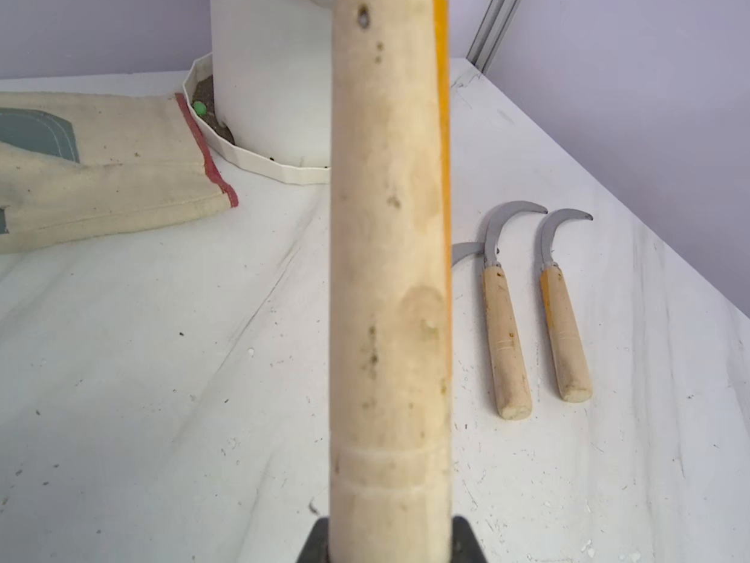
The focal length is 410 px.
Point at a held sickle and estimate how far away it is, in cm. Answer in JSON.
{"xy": [391, 268], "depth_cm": 6.6}
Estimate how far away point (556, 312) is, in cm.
35.8
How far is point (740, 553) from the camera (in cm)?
30.6
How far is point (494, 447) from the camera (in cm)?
28.0
